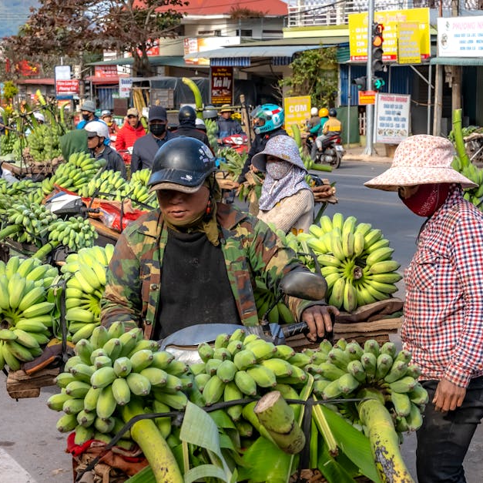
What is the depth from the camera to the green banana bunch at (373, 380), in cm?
269.7
